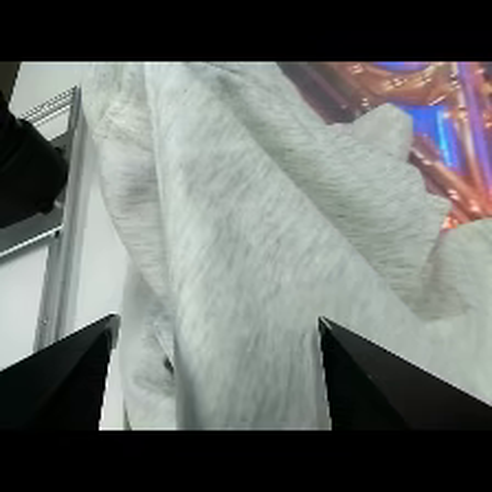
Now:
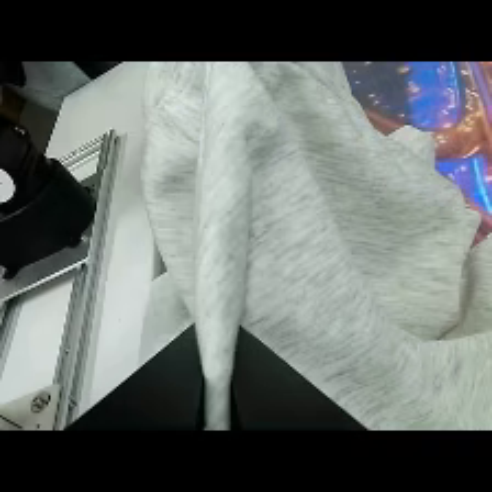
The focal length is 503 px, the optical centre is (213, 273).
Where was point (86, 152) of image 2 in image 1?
[55, 106]
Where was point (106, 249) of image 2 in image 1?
[81, 215]
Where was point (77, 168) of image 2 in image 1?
[46, 124]
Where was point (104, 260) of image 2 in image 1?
[78, 228]
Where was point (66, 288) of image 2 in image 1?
[42, 254]
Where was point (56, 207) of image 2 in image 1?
[28, 172]
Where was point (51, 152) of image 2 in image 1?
[16, 106]
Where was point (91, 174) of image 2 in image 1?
[62, 132]
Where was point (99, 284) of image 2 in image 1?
[75, 252]
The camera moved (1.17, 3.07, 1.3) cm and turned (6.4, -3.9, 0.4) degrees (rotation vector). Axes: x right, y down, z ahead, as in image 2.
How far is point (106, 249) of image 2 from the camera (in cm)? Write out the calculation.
In image 1: (81, 215)
Lens distortion: small
Without the rotation = (81, 215) rotated by (-6.4, 3.9, -0.4) degrees = (118, 273)
Shift in y = 273 − 249 = 24 px
Pixels from centre = 273 − 273 = 0 px
Depth = (focal length × move down − pixels from centre × move ahead) ÷ shift = (503 × 3.07 − 0 × 1.3) ÷ 24 = (1544.21 − 0) ÷ 24 = 1544.21 ÷ 24 = 64.3 cm
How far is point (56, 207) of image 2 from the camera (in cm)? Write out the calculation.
In image 1: (28, 172)
Lens distortion: small
Without the rotation = (28, 172) rotated by (-6.4, 3.9, -0.4) degrees = (68, 232)
Shift in y = 232 − 207 = 25 px
Pixels from centre = 232 − 273 = -41 px
Depth = (focal length × move down − pixels from centre × move ahead) ÷ shift = (503 × 3.07 − (-41) × 1.3) ÷ 25 = (1544.21 − (-53.3)) ÷ 25 = 1597.51 ÷ 25 = 63.9 cm
